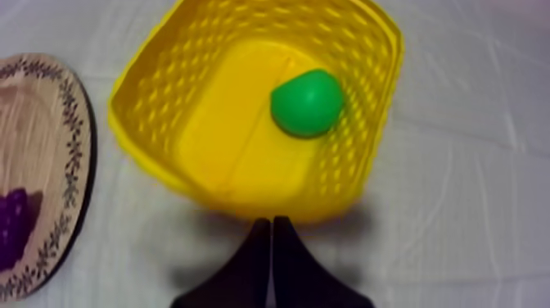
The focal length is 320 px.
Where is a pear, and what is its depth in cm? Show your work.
Location: (307, 102)
Edges: (275, 122), (341, 89)
Span in the image = √((341 − 275)² + (122 − 89)²) = 74 px
Physical span ≈ 6.6 cm
Depth = focal length × physical span ÷ span in the image = 320 × 6.6 ÷ 74 = 28.5 cm
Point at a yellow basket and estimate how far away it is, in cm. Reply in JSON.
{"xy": [147, 83], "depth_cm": 23.1}
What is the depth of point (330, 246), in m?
0.284
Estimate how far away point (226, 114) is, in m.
0.310
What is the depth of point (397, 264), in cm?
28.5
